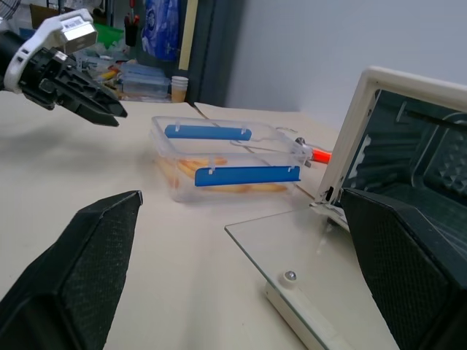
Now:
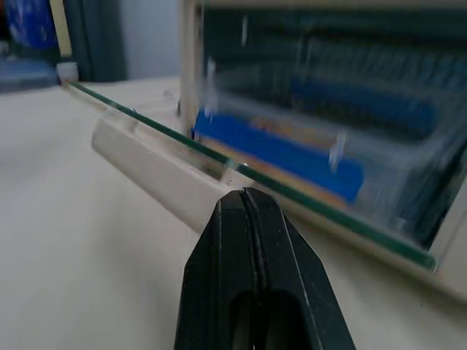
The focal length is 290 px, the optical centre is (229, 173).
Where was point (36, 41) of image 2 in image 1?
[161, 54]
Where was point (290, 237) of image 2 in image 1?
on the gripper
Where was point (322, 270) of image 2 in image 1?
on the gripper
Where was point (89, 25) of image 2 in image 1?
[209, 48]
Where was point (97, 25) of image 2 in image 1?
[216, 49]
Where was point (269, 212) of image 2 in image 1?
on the gripper
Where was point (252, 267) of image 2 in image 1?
on the gripper
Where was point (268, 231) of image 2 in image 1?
on the gripper
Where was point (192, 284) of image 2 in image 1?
on the gripper
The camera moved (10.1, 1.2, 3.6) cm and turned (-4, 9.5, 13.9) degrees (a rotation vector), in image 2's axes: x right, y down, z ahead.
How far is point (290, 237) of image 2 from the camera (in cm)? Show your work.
Match in image 1: it moves with the camera, so can't triangulate
Estimated depth ≈ 6.7 cm
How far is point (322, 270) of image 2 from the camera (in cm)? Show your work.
Match in image 1: it moves with the camera, so can't triangulate
Estimated depth ≈ 6.1 cm
